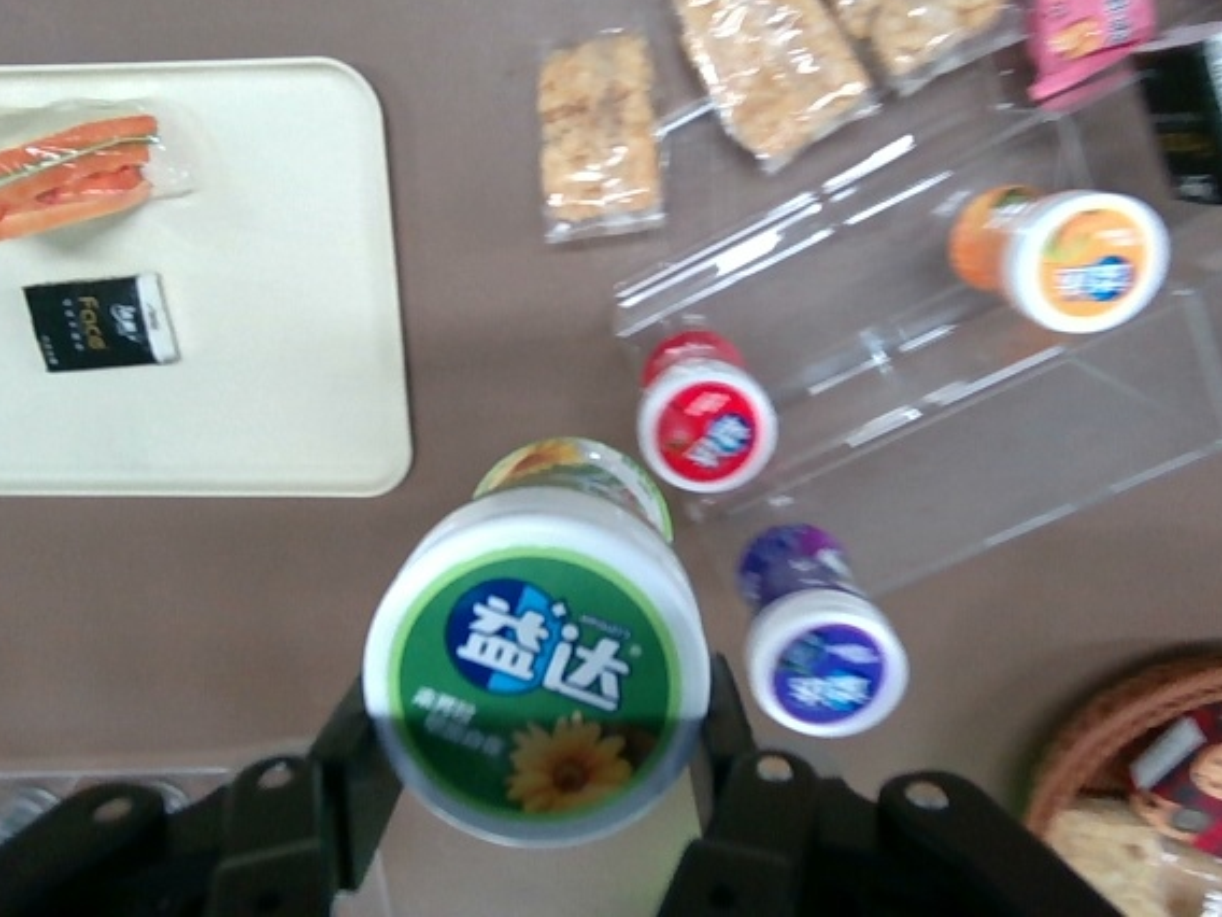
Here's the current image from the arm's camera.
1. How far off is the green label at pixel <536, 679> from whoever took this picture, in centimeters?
12.7 cm
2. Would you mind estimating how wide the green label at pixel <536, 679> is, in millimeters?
44 mm
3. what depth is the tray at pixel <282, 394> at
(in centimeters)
53.1 cm
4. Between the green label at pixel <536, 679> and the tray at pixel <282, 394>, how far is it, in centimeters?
45.3 cm
